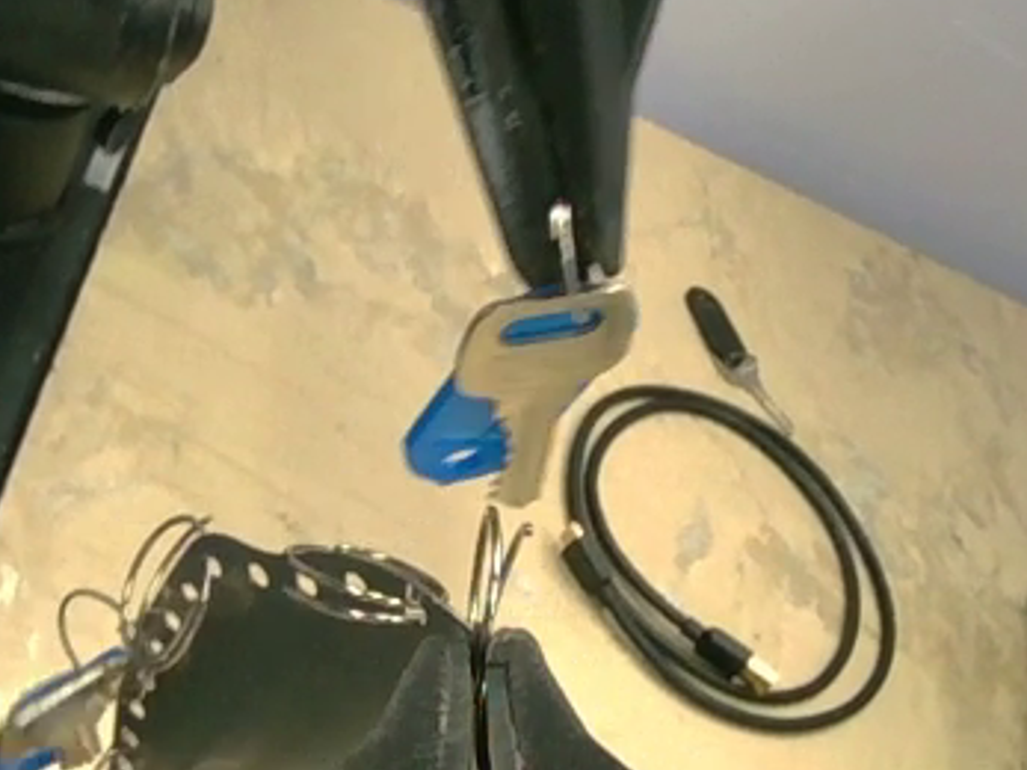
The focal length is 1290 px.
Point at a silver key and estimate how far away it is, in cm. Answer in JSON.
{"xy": [534, 377], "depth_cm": 17.7}
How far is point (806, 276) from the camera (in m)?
0.700
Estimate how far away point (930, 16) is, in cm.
69.6
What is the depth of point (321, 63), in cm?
60.9
